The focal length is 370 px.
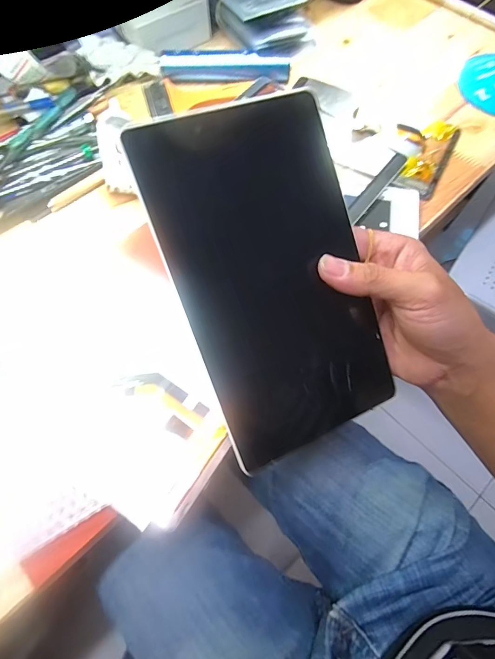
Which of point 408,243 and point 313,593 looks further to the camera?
point 313,593

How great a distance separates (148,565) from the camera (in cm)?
35.1

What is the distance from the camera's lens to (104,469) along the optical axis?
0.921ft

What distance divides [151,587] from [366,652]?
0.207m

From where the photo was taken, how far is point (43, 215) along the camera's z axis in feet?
1.229

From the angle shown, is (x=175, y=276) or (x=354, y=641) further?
(x=354, y=641)

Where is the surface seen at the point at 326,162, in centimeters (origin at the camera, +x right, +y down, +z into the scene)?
(4.8, -10.3, 22.8)

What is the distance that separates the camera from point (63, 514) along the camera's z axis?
256 mm

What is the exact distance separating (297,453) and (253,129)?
33.0 centimetres

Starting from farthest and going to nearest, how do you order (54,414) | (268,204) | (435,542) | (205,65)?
(205,65)
(435,542)
(54,414)
(268,204)

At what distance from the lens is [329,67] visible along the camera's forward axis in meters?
0.467

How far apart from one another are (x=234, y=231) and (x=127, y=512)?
0.209 m

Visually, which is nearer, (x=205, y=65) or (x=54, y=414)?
(x=54, y=414)

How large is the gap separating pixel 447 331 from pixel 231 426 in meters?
0.141

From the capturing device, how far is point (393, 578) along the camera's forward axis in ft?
1.200

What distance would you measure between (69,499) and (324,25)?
605 mm

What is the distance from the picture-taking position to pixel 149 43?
1.461 feet

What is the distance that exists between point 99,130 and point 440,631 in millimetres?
570

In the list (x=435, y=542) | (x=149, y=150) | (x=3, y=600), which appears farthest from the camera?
(x=435, y=542)

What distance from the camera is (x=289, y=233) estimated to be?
0.228 m

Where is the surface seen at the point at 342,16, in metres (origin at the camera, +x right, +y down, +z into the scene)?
(0.126, -0.416, 0.492)

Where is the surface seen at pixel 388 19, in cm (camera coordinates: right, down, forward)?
(18.9, -41.8, 49.9)

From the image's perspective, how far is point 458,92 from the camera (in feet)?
1.456
